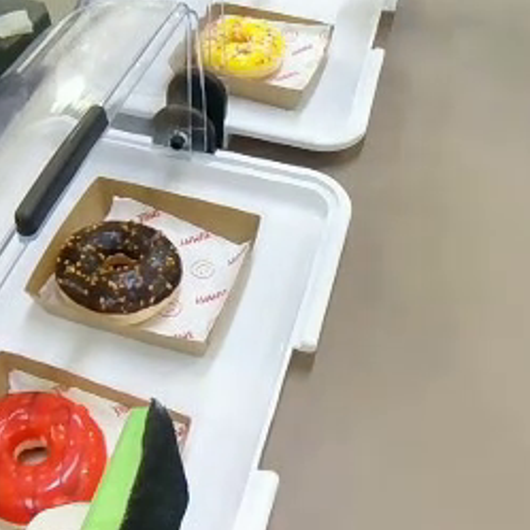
Input: How much is the width of the chocolate donut near column 118, row 269? Report lengths in cm. Answer in a sentence.
Output: The chocolate donut near column 118, row 269 has a width of 9.0 cm.
Input: How far is the red-glazed donut near column 18, row 482 from where the picture was taken? Report lengths in cm. Answer in a sentence.
Output: From the viewpoint of this photo, the red-glazed donut near column 18, row 482 is 40.6 cm away.
